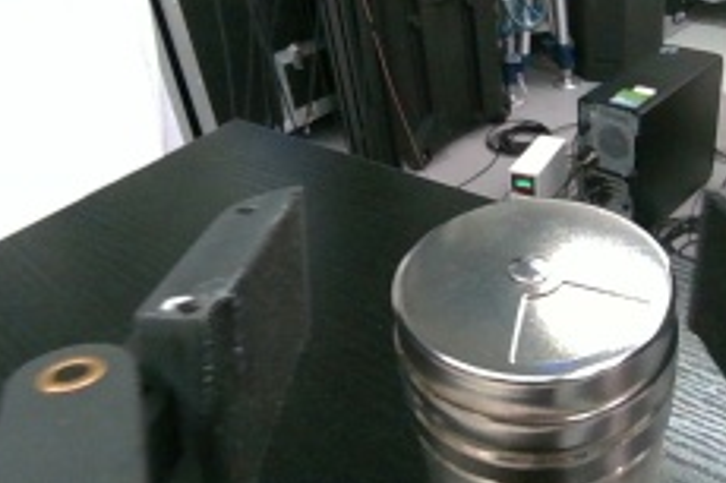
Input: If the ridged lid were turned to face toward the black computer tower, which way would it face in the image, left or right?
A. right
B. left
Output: A
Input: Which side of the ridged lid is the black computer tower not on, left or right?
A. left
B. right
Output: A
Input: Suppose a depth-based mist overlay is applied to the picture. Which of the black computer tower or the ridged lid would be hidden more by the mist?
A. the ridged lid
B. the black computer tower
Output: B
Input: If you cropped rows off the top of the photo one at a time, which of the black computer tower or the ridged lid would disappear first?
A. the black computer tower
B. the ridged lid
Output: A
